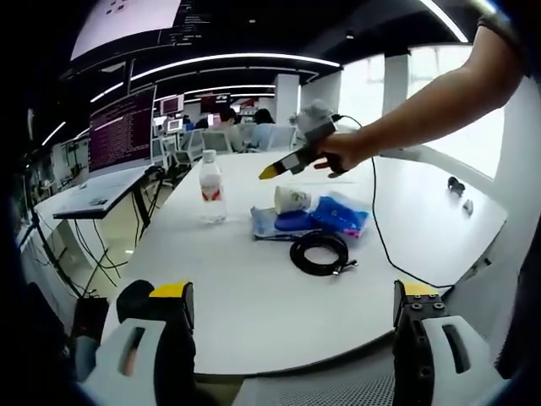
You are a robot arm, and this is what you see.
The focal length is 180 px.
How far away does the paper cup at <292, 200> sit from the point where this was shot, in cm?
43.2 centimeters
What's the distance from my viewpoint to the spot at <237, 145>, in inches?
84.0 inches
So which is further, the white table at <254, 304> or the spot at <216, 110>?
the spot at <216, 110>
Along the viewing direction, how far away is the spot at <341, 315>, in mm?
225 millimeters
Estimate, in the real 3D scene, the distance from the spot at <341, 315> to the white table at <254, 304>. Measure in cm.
13.4 centimeters
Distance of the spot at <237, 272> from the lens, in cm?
29.6 centimeters
